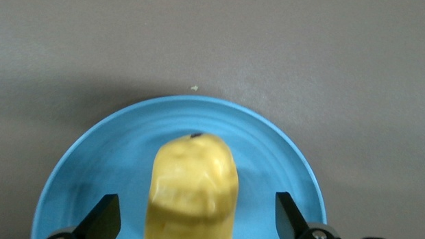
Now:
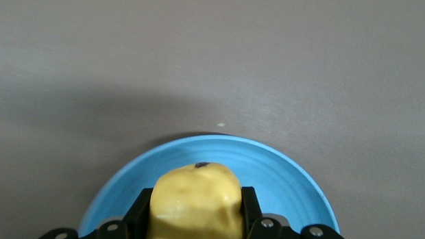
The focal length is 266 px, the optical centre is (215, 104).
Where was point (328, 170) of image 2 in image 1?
[312, 136]
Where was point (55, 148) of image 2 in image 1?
[12, 118]
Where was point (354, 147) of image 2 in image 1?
[340, 111]
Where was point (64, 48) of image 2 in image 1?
[17, 6]
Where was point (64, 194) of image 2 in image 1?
[25, 167]
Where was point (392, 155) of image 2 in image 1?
[380, 119]
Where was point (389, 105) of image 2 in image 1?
[377, 66]
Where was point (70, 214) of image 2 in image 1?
[32, 188]
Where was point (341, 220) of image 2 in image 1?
[326, 188]
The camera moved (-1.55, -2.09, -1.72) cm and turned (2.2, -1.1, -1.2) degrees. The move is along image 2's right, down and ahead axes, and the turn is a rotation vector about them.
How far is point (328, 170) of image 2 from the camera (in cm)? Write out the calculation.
Same point in image 1: (312, 136)
Lens distortion: small
Corrected for the turn = (312, 136) rotated by (-2.2, 1.1, 1.2) degrees = (318, 149)
Disparity in y = 149 - 170 = -21 px
Pixels from centre = 149 - 104 = 45 px
Depth = (focal length × move down - pixels from centre × move ahead) / disparity = (266 × (-2.09) - 45 × (-1.72)) / (-21) = (-555.94 - (-77.4)) / (-21) = -478.54 / (-21) = 22.8 cm
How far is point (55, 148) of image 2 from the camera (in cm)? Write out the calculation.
Same point in image 1: (12, 118)
Lens distortion: small
Corrected for the turn = (12, 118) rotated by (-2.2, 1.1, 1.2) degrees = (19, 124)
Disparity in x = 19 - 55 = -36 px
Pixels from centre = 19 - 215 = -196 px
Depth = (focal length × move right - pixels from centre × move ahead) / disparity = (266 × (-1.55) - (-196) × (-1.72)) / (-36) = (-412.3 - 337.12) / (-36) = -749.42 / (-36) = 20.8 cm
